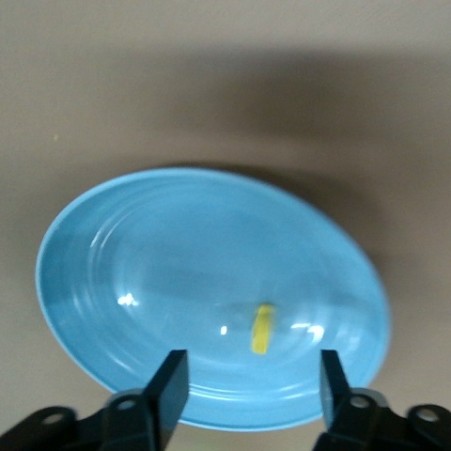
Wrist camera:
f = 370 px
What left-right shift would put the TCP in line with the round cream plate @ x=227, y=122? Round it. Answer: This photo doesn't show any round cream plate.
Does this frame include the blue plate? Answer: yes
